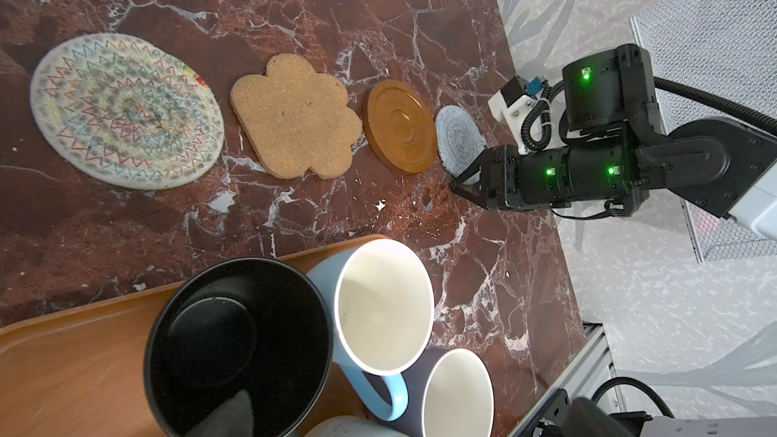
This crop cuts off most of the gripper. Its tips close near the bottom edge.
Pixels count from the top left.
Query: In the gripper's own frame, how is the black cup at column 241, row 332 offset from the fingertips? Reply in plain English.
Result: The fingertips will meet the black cup at column 241, row 332 after a gripper-frame move of 121 mm to the left, 89 mm down and 130 mm forward.
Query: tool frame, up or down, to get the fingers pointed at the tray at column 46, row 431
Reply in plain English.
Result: To aim directly at the tray at column 46, row 431, the end effector must shift, in its own frame, down.
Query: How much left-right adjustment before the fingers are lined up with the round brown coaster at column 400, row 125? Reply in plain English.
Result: Roughly 3 mm to the left.
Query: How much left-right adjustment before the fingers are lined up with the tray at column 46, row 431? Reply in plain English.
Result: Roughly 199 mm to the left.
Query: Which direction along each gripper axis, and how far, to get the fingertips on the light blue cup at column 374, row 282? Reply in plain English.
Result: The gripper should go 24 mm to the left, 73 mm down and 164 mm forward.
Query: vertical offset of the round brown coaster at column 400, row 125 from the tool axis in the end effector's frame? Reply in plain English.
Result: It's 9 mm up.
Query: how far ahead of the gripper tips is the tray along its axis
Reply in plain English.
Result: About 59 mm.
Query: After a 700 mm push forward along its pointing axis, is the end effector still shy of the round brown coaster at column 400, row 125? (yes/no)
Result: No
